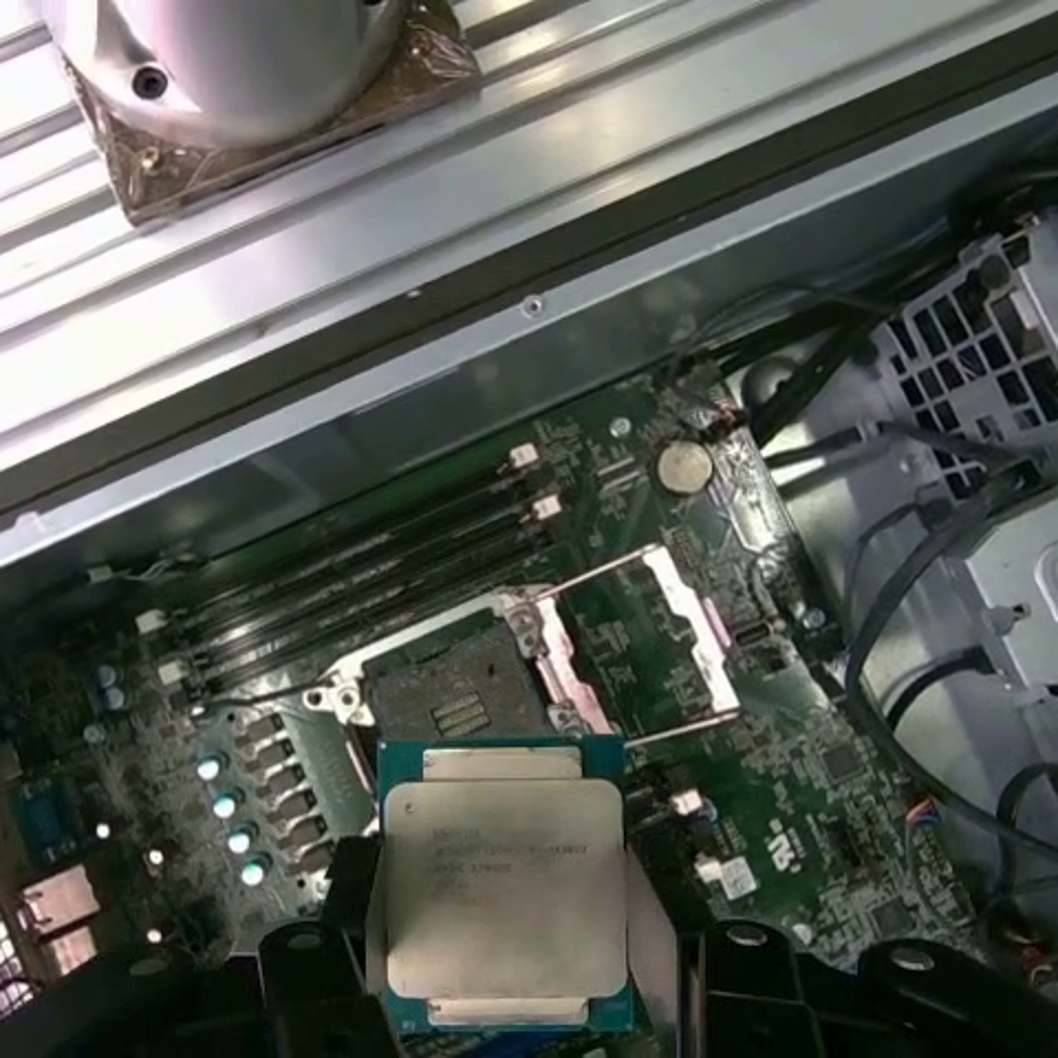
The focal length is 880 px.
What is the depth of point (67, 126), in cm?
37.2
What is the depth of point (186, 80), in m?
0.32
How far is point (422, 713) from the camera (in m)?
0.32
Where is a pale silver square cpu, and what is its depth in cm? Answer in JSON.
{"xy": [505, 869], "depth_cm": 15.3}
